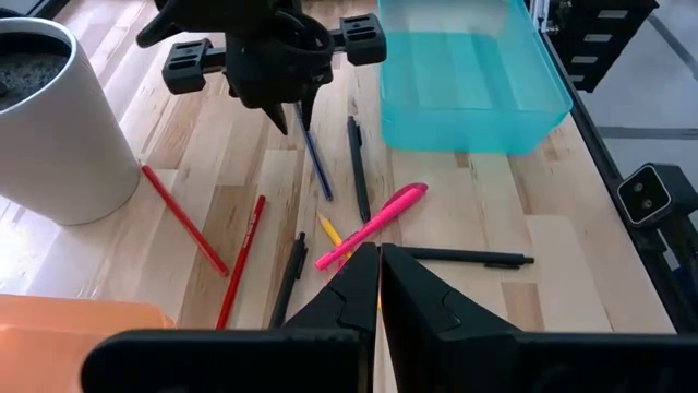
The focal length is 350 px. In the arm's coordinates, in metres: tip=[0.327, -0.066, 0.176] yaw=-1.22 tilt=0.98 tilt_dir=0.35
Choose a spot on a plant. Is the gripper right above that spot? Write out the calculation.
Plant: at (49, 120)
Going straight down, the gripper lands at: (365, 376)
Gap right in the picture ≈ -0.220 m
Gap up in the picture ≈ 0.138 m
Picture right, in the arm's axes = (cos(yaw), sin(yaw)) = (cos(-1.22), sin(-1.22)) = (0.344, -0.939)
Picture up, in the arm's axes = (-sin(yaw), cos(yaw)) = (0.939, 0.344)
Move = gap right * picture right + gap up * picture up = -0.220 * (0.344, -0.939) + 0.138 * (0.939, 0.344) = (0.054, 0.254) m
New position = tip + move = (0.327, -0.066) + (0.054, 0.254) = (0.381, 0.188) m
Length of the move = sqrt(0.054^2 + 0.254^2) = 0.260 m
Lined up (within 0.02 m)? 0.260 >= 0.02, so no
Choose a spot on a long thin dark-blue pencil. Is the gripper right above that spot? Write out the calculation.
Long thin dark-blue pencil: at (316, 164)
Going straight down, the gripper lands at: (365, 376)
Gap right in the picture ≈ -0.047 m
Gap up in the picture ≈ 0.200 m
Picture right, in the arm's axes = (cos(yaw), sin(yaw)) = (cos(-1.22), sin(-1.22)) = (0.344, -0.939)
Picture up, in the arm's axes = (-sin(yaw), cos(yaw)) = (0.939, 0.344)
Move = gap right * picture right + gap up * picture up = -0.047 * (0.344, -0.939) + 0.200 * (0.939, 0.344) = (0.172, 0.113) m
New position = tip + move = (0.327, -0.066) + (0.172, 0.113) = (0.499, 0.047) m
Length of the move = sqrt(0.172^2 + 0.113^2) = 0.206 m
Lined up (within 0.02 m)? 0.206 >= 0.02, so no
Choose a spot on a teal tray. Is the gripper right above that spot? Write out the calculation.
Teal tray: at (469, 75)
Going straight down, the gripper lands at: (365, 376)
Gap right in the picture ≈ 0.145 m
Gap up in the picture ≈ 0.356 m
Picture right, in the arm's axes = (cos(yaw), sin(yaw)) = (cos(-1.22), sin(-1.22)) = (0.344, -0.939)
Picture up, in the arm's axes = (-sin(yaw), cos(yaw)) = (0.939, 0.344)
Move = gap right * picture right + gap up * picture up = 0.145 * (0.344, -0.939) + 0.356 * (0.939, 0.344) = (0.384, -0.014) m
New position = tip + move = (0.327, -0.066) + (0.384, -0.014) = (0.711, -0.080) m
Length of the move = sqrt(0.384^2 + (-0.014)^2) = 0.384 m
Lined up (within 0.02 m)? 0.384 >= 0.02, so no
